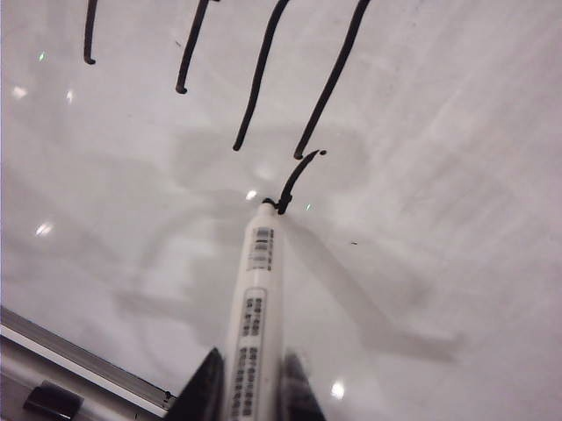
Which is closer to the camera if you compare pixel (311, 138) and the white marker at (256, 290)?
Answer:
The white marker at (256, 290)
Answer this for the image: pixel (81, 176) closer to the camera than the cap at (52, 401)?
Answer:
Yes
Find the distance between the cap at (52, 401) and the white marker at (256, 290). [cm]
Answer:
Approx. 23.9 cm
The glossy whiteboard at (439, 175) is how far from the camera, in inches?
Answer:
Approx. 5.9 in
